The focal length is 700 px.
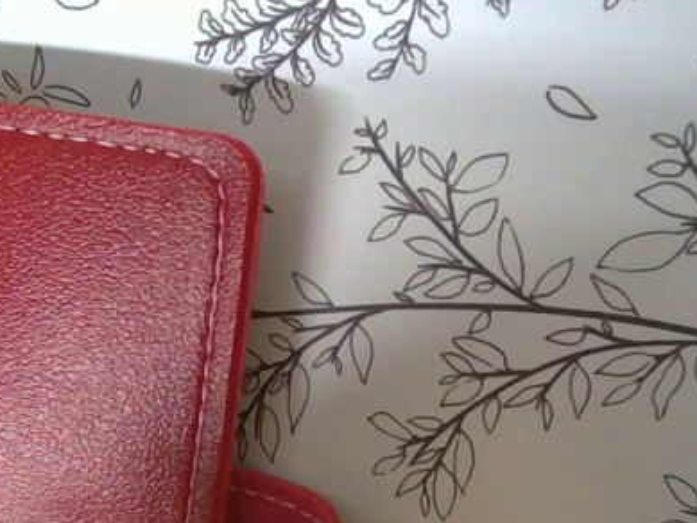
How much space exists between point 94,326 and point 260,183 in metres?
0.027

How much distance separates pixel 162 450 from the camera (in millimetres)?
82

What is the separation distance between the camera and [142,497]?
8.3 cm

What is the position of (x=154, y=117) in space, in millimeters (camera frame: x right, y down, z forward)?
(-24, -18, 88)

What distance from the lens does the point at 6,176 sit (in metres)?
0.082

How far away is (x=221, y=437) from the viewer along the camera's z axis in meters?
0.081

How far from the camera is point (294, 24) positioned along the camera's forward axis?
83 mm

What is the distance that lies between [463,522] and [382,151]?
0.046 meters

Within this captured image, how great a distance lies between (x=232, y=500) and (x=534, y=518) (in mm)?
37

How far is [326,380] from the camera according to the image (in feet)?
0.284

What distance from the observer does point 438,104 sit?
0.081 metres

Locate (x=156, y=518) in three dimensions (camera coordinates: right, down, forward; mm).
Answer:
(-24, 32, 83)

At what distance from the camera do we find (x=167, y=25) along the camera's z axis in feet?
0.283

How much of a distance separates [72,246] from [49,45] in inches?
1.09

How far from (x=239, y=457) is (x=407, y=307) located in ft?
0.099

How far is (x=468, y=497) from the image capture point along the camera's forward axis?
0.085m

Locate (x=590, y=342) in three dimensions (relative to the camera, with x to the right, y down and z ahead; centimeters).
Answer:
(2.7, 0.9, 8.0)
